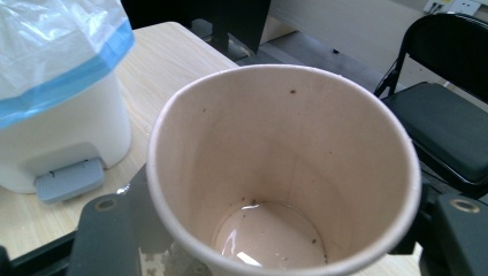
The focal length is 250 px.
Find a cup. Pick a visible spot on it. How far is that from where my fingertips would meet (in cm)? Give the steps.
Where the fingertips would meet: pixel (263, 156), depth: about 11.2 cm
Cup: pixel (276, 150), depth: about 14.4 cm
Forward = object depth - fingertip depth = 14.4 - 11.2 = 3.2 cm
Right of the fingertips: about 1.0 cm
Down from the fingertips: about -0.2 cm
Straight-line distance = sqrt(forward^2 + right^2 + down^2) = sqrt(3.2^2 + 1.0^2 + (-0.2)^2) = 3.4 cm
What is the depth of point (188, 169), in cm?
9.7
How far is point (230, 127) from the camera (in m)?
0.122
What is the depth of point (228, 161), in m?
0.140
